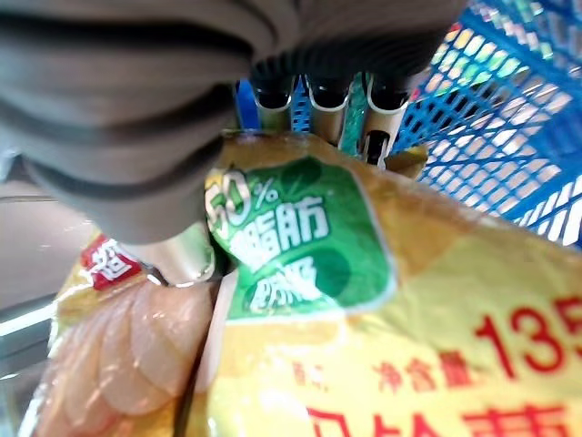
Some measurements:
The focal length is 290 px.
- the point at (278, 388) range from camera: 8 cm
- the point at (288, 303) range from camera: 8 cm
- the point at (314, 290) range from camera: 7 cm
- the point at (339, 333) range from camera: 7 cm
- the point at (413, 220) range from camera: 7 cm
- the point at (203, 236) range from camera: 9 cm
